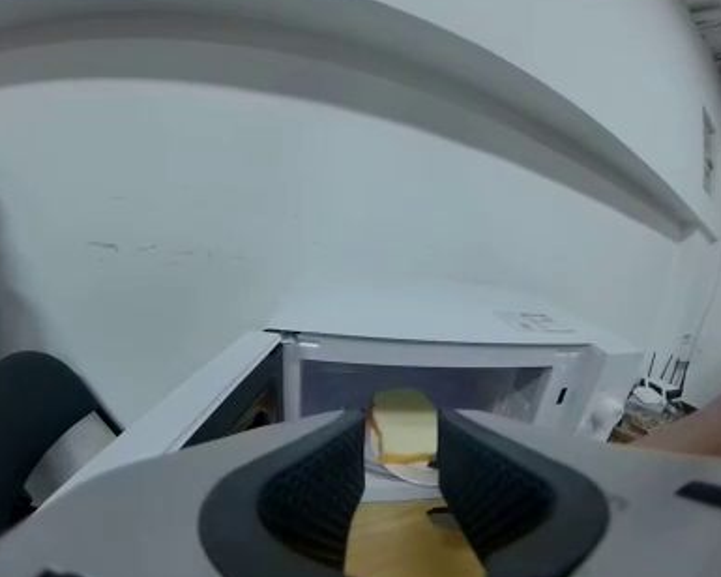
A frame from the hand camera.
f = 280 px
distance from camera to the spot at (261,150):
21.3 inches
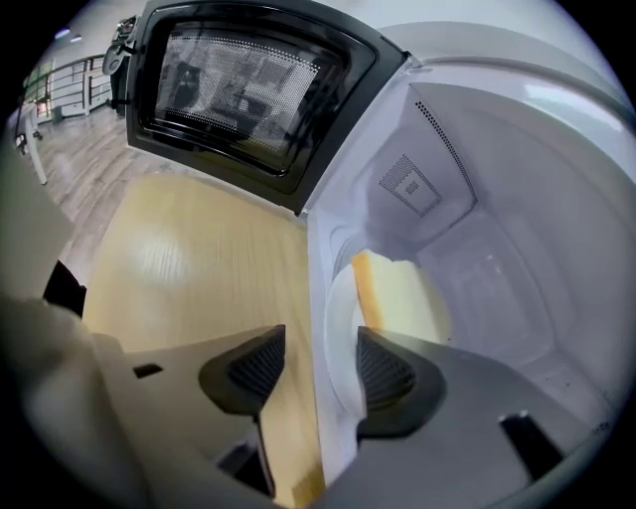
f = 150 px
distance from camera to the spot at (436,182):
7.8 inches
